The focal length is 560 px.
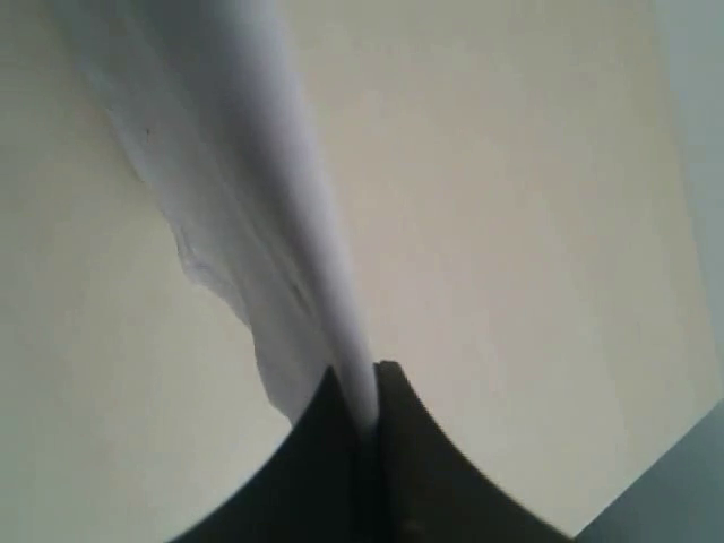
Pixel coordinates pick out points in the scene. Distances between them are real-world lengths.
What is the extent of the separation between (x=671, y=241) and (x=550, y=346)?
0.169 m

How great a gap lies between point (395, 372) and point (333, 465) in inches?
1.34

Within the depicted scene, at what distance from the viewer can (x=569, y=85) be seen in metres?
0.445

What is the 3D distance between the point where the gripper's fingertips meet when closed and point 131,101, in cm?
24.0

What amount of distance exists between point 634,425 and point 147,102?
51.5 cm

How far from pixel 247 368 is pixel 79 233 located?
0.414 ft

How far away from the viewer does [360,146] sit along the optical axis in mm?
367

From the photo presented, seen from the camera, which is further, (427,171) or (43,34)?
(427,171)

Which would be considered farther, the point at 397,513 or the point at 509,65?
the point at 509,65

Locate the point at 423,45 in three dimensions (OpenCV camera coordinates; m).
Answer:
(0.043, -0.139, 0.379)

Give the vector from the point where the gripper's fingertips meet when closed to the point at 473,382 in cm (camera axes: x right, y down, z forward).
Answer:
(8.8, 7.1, 32.2)

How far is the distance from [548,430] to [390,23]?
0.359m

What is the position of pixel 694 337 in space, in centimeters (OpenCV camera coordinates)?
(33.7, 8.8, 56.8)

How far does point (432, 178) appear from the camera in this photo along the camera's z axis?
397 millimetres

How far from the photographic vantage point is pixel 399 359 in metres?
0.406

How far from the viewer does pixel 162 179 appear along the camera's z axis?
12.09 inches

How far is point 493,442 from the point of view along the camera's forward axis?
18.16 inches

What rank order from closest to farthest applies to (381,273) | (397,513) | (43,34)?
(397,513)
(43,34)
(381,273)

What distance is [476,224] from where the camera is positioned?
42.1 cm

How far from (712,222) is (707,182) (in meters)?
0.041

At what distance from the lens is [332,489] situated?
0.235 feet

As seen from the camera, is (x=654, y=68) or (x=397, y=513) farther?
(x=654, y=68)

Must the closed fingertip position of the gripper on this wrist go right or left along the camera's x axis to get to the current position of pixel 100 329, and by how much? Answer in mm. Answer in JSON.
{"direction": "left", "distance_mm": 146}

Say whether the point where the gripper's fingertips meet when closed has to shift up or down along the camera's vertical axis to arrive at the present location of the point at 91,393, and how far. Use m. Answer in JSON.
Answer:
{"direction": "down", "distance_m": 0.046}

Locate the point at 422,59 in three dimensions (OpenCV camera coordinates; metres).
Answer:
(0.042, -0.130, 0.380)

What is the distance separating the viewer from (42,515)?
1.024 feet

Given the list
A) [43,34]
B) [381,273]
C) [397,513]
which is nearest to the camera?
[397,513]
